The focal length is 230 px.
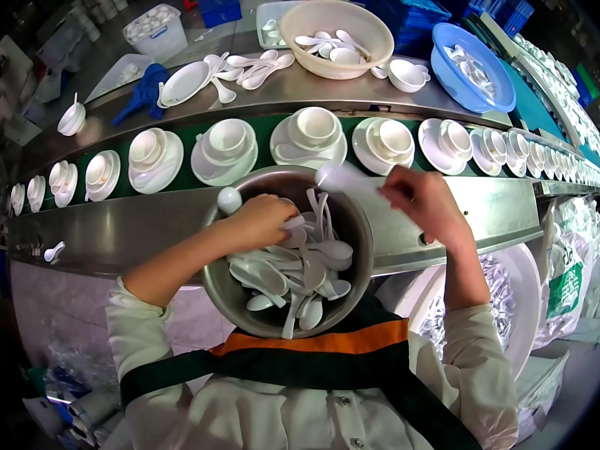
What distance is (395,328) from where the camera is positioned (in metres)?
0.25

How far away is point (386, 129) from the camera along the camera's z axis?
1.405ft

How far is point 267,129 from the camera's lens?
51.2 centimetres

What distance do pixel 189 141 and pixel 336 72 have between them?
15.20 inches

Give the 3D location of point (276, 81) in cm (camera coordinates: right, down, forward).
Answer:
(-5.6, -35.9, 49.5)

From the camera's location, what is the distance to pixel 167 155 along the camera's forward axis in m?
0.47

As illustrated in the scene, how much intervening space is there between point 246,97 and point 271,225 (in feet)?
1.16

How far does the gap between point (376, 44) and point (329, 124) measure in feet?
0.94

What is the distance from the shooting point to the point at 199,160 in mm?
460

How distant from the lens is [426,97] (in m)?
0.50

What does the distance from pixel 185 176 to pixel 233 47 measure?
188.0 cm

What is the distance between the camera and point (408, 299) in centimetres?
73.8

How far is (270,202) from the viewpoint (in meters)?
0.32

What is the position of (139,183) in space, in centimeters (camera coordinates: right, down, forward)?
(-38.5, -9.6, 45.1)

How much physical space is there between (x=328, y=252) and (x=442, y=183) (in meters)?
0.19

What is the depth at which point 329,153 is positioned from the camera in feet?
1.56

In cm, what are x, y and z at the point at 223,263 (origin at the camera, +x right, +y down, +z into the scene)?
(-12.7, 6.6, 36.6)

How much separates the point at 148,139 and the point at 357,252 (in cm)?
51.9
